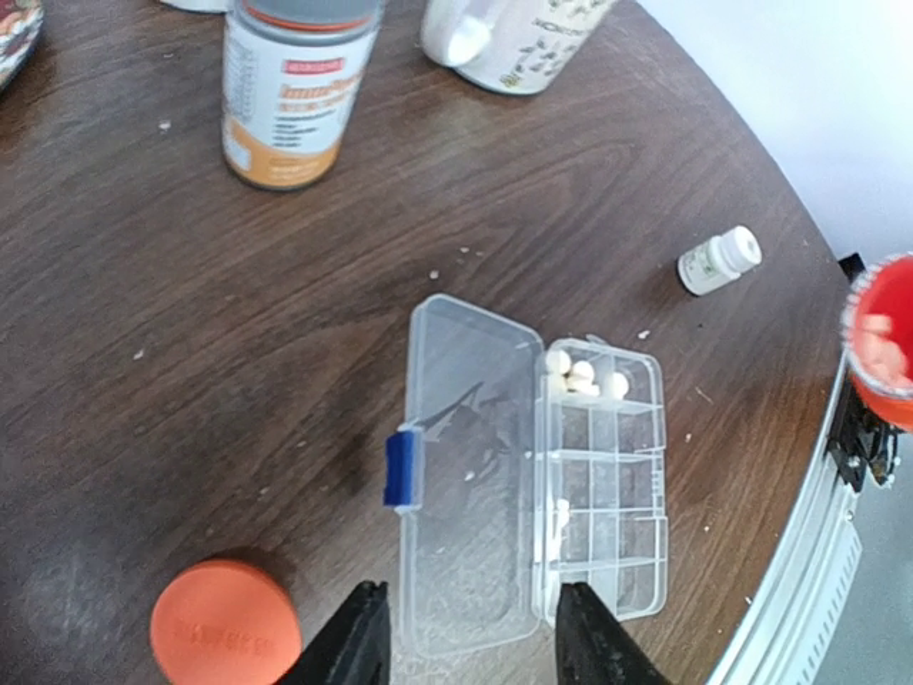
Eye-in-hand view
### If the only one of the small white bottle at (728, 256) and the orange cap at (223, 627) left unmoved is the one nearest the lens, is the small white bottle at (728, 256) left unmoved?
No.

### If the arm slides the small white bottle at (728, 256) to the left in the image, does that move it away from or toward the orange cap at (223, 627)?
Toward.

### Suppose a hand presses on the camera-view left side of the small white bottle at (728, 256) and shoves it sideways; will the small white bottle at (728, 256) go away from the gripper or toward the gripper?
Away from the gripper.

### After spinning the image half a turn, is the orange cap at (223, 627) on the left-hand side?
No.

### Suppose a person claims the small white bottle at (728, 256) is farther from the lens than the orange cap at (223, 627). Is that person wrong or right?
Right.

